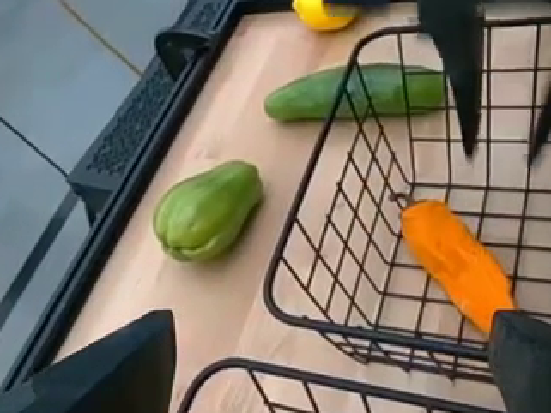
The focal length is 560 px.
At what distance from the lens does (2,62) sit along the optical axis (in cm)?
297.3

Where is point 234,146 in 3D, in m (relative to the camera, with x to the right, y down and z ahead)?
(-0.040, -0.058, 0.549)

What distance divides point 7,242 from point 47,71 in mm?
1064

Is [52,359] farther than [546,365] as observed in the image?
Yes

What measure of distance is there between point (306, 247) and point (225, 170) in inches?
3.73

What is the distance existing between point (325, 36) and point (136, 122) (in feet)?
2.119

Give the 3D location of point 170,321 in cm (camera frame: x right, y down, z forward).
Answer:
(-2.0, 2.2, 10.6)

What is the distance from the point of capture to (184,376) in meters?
0.410

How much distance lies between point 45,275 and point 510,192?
172.5 centimetres

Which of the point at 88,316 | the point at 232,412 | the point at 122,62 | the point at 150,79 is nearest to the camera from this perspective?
the point at 232,412

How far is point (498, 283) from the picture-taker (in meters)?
0.346

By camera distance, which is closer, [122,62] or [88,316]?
[88,316]

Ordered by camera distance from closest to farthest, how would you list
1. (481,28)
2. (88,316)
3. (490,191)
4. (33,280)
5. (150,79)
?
(481,28), (490,191), (88,316), (150,79), (33,280)

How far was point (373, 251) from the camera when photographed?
423 mm

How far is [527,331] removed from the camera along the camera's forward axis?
9.5 cm

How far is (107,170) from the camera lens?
108.6 cm

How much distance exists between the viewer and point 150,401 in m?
0.090

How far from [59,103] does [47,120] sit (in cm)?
10.7

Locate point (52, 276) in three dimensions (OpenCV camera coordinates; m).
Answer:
(-0.737, 0.234, 1.830)

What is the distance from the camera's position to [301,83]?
1.710 feet

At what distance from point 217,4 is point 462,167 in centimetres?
39.7

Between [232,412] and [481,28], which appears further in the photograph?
[232,412]

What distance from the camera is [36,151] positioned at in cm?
229.8
